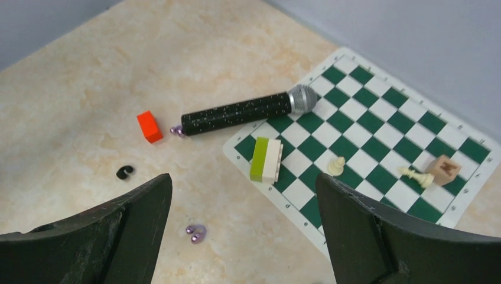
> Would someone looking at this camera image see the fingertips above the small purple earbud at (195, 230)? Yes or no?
Yes
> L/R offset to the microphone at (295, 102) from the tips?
Right: 78 mm
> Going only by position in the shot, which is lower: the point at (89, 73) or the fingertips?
The fingertips
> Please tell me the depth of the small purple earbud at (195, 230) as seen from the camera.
~384 mm
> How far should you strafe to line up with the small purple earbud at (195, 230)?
Left: 78 mm
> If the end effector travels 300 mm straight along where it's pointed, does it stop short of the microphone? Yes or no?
No
